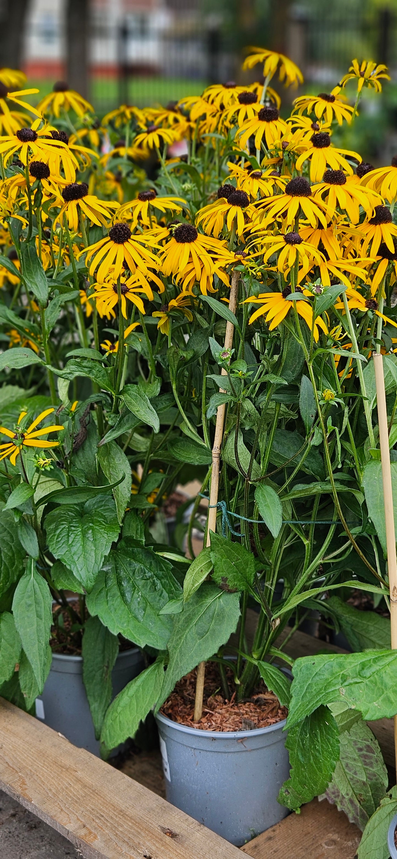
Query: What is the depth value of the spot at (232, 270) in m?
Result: About 1.52 m.
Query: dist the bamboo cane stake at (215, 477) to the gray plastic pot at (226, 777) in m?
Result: About 0.37 m.
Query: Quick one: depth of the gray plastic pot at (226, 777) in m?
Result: About 1.61 m.
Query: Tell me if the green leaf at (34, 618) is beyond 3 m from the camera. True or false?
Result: False.
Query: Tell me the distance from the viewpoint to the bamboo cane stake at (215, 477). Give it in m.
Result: About 1.57 m.
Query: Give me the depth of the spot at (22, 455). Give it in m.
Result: About 1.59 m.
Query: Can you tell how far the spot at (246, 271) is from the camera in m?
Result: About 1.48 m.
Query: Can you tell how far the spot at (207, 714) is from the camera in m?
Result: About 1.68 m.
